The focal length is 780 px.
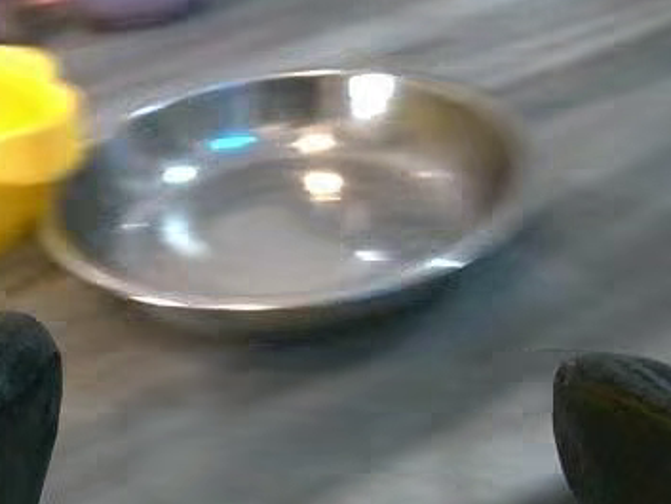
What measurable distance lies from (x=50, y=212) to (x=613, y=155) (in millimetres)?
209

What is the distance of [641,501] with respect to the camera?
8.4cm

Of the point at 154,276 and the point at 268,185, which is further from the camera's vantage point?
the point at 268,185

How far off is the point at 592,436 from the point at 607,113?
268 mm

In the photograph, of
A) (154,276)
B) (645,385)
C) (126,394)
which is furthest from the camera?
(154,276)

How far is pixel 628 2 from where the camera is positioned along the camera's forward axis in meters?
0.446

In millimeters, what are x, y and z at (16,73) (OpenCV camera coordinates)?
(-122, -68, 286)

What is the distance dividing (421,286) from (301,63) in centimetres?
22.5

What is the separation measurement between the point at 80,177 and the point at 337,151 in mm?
100

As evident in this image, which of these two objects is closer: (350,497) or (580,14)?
(350,497)

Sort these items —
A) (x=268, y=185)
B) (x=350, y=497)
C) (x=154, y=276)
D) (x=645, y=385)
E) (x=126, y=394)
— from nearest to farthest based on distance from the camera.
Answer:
(x=645, y=385), (x=350, y=497), (x=126, y=394), (x=154, y=276), (x=268, y=185)

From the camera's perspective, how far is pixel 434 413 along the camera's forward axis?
20.4 centimetres

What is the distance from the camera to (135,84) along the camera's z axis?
411 mm

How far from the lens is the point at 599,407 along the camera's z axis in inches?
3.66

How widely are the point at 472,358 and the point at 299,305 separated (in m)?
0.052

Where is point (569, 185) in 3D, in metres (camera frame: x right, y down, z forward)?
(0.083, -0.024, 0.290)

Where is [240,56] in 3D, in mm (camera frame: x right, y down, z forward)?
(-55, -109, 434)

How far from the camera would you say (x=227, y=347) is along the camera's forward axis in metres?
0.228

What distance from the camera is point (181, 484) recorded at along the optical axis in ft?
0.614

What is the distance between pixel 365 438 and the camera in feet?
0.650

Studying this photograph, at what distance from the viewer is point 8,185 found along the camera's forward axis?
25.0 cm

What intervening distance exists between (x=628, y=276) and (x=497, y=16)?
24.6 cm

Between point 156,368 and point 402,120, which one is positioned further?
point 402,120
